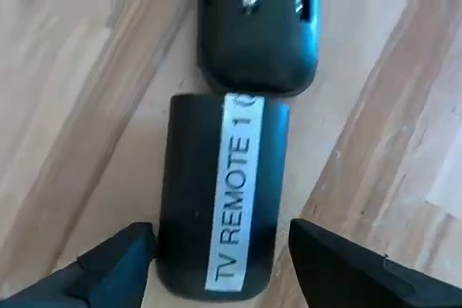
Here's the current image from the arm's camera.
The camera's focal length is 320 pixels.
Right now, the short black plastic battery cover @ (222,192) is 0.9 in from the gripper tips.
